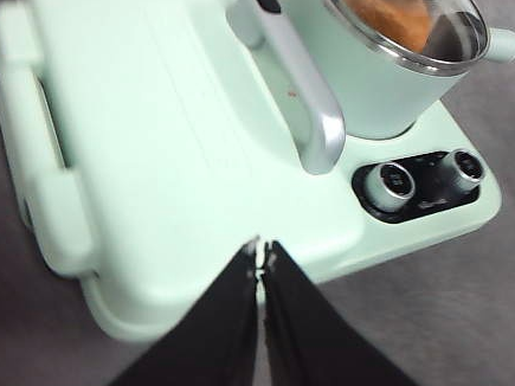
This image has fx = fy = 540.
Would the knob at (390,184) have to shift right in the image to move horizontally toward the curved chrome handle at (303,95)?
no

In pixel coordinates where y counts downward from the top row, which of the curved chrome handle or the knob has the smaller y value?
the curved chrome handle

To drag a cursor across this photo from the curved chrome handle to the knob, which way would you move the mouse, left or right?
right

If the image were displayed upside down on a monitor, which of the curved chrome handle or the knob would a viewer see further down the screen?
the curved chrome handle

